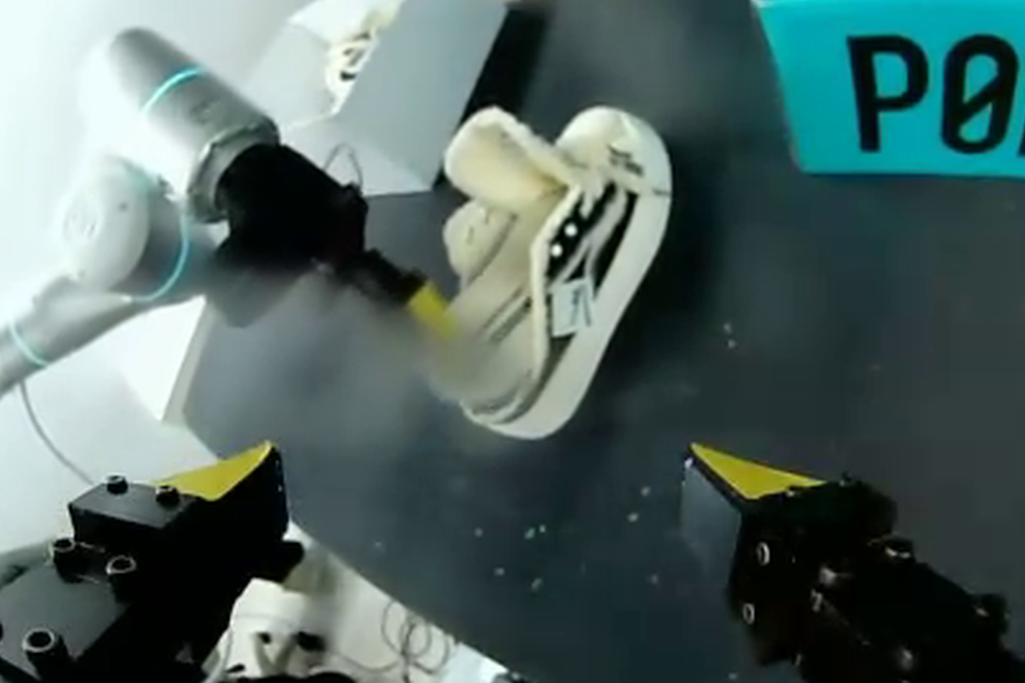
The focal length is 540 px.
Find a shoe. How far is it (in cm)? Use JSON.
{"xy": [553, 236], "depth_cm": 32.6}
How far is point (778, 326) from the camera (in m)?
0.304
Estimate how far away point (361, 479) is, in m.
0.455
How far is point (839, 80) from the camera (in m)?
0.246
